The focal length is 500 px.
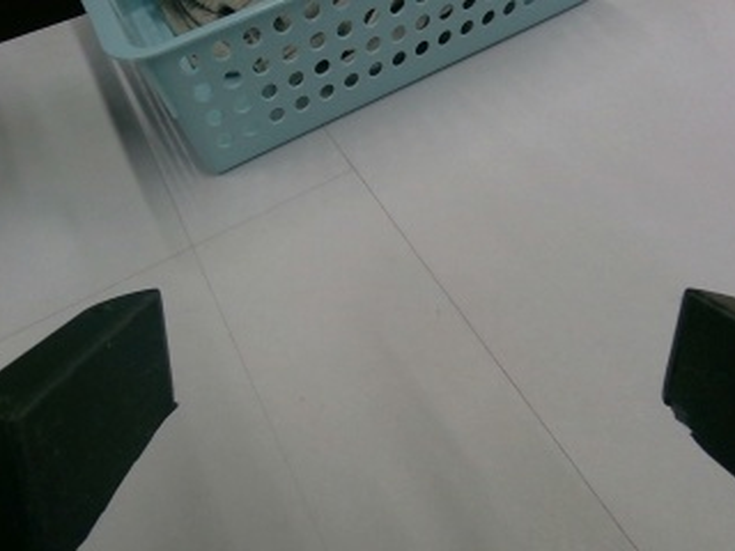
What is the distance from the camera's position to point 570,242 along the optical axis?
229mm

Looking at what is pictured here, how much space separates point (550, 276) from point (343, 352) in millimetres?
97

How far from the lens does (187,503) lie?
189 mm

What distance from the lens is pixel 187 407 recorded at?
8.20 inches

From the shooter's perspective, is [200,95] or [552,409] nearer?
[552,409]

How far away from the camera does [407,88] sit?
29.0 centimetres

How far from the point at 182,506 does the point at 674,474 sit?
0.180 meters

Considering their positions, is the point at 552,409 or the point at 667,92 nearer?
the point at 552,409

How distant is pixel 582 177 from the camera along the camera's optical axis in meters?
0.247

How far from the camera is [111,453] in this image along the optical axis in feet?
0.220

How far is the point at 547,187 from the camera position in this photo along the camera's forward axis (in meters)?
0.246

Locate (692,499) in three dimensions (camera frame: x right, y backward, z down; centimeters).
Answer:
(11.3, -17.2, 7.8)

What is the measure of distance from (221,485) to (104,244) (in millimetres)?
142

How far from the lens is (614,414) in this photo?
0.189 meters

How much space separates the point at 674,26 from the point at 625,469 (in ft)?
0.864

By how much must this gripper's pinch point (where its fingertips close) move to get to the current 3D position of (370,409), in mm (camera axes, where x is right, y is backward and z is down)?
(-8, -87, 47)

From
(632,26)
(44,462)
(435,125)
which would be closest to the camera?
(44,462)

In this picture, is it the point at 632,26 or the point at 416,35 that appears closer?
the point at 416,35

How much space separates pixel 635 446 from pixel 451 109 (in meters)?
0.191

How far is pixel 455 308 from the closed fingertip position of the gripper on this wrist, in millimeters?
110

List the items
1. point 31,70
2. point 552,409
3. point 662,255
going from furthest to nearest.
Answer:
point 31,70 → point 662,255 → point 552,409

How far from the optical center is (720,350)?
0.257 ft

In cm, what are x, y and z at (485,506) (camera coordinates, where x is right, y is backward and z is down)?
(4.2, -17.8, 8.2)

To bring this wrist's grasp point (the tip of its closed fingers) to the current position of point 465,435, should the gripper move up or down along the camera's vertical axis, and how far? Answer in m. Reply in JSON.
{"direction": "down", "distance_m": 0.055}

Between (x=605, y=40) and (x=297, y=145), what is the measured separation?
19.4 centimetres

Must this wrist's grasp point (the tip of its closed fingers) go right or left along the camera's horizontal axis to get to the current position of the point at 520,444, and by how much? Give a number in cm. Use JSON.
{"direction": "right", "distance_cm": 4.8}

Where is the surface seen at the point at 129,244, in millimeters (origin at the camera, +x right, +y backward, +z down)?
(-122, -256, -16)
